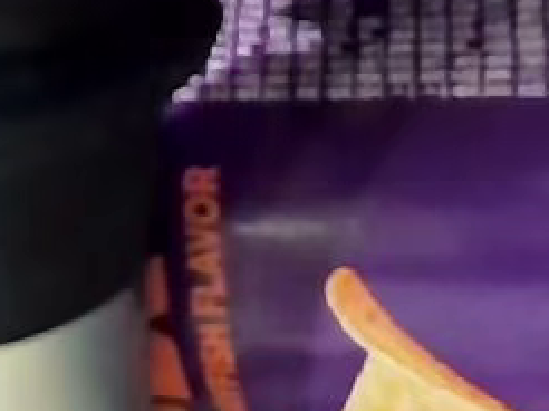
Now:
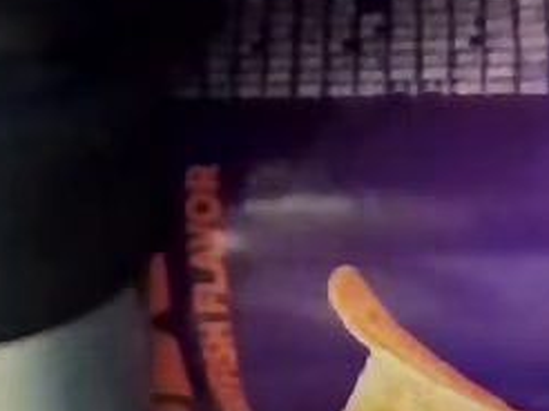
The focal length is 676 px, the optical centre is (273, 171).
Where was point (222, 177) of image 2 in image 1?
moved
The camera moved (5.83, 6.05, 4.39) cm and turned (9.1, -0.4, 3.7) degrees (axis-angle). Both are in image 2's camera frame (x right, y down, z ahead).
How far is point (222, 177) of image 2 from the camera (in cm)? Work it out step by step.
Same point in image 1: it moved, so can't triangulate
Depth ~ 7.1 cm
